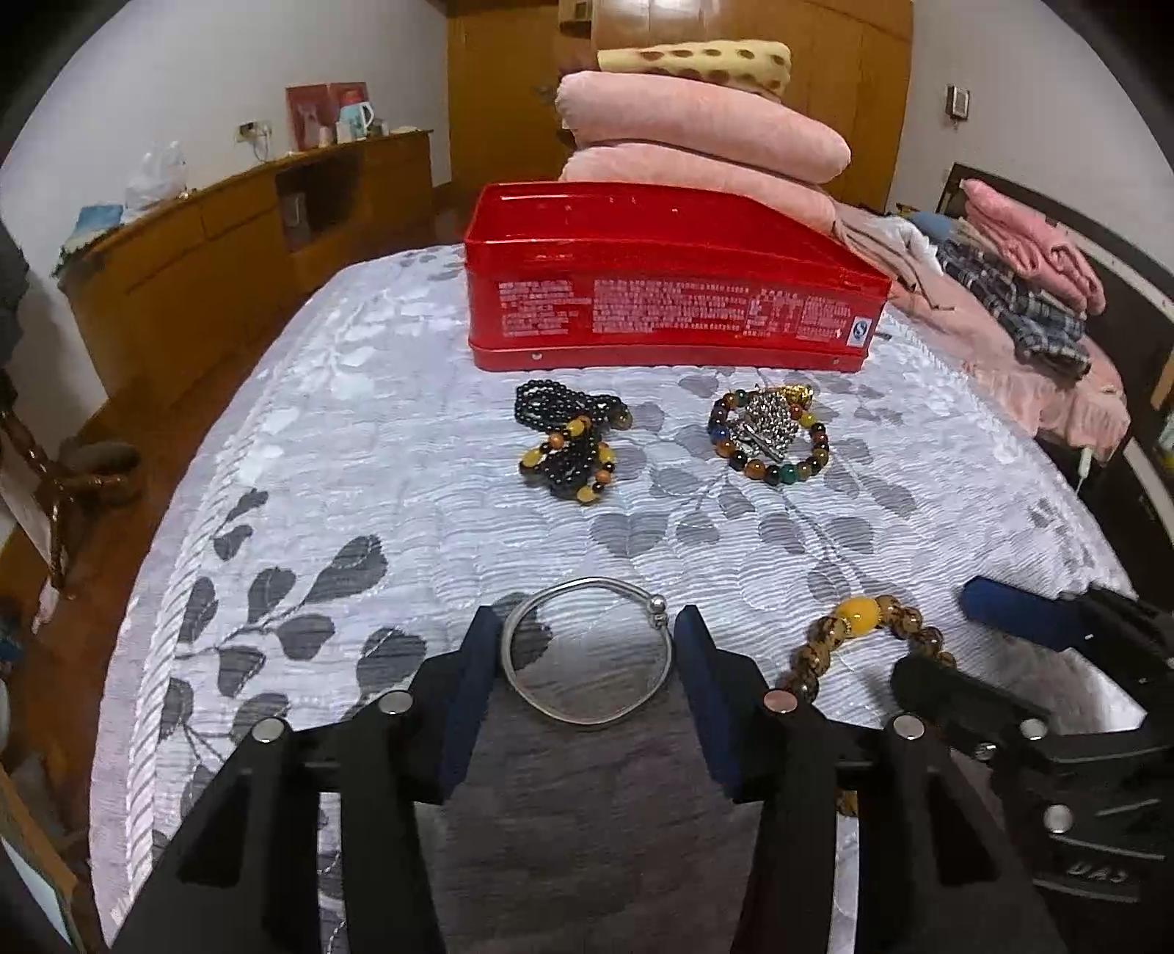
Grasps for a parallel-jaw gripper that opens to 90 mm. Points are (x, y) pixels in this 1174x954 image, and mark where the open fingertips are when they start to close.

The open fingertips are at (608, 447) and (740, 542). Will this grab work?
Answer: No

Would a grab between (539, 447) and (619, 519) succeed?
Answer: Yes

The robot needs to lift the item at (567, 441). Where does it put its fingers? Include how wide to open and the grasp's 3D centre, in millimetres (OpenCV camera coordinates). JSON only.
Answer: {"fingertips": [[525, 437], [643, 531]], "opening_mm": 62, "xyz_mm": [-3, -7, 159]}

